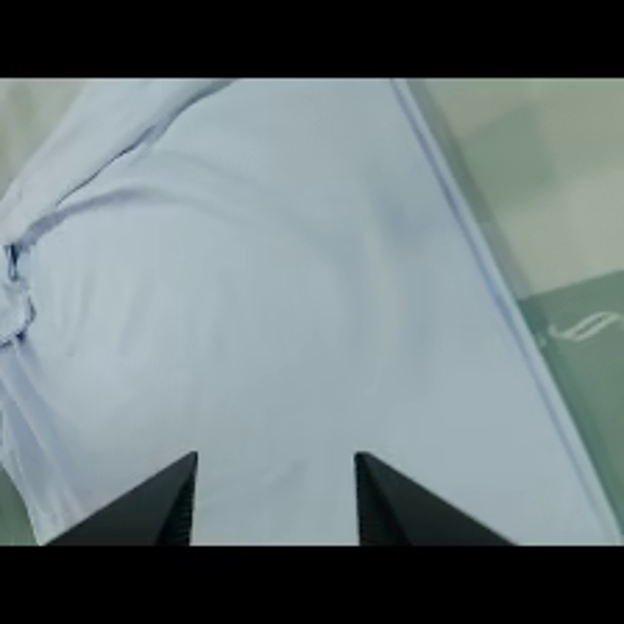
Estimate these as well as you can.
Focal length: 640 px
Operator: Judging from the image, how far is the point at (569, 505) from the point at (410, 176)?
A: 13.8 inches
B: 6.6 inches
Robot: B
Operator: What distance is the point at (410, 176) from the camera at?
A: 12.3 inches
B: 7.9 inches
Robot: A
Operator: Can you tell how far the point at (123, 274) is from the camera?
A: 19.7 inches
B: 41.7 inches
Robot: A
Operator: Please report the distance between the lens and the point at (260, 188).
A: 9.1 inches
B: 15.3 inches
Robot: B
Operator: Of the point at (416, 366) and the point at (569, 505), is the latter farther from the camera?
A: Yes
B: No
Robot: B
